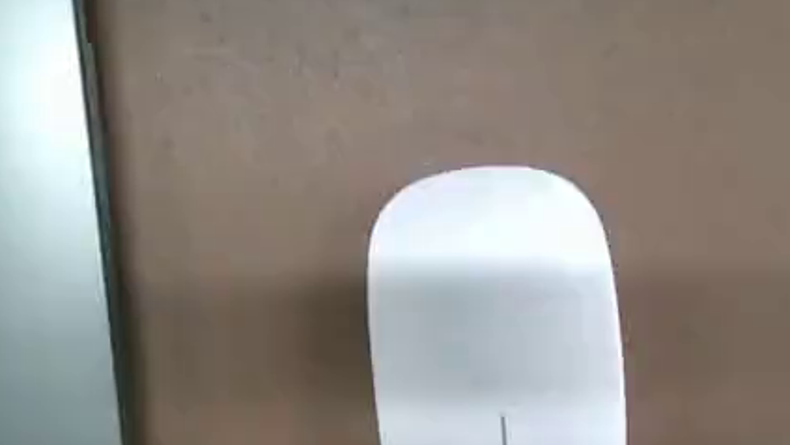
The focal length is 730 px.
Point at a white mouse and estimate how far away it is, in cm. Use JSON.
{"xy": [495, 326], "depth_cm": 16.8}
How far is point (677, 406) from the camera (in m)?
0.19
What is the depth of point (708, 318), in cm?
18.4
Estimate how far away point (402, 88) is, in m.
0.17
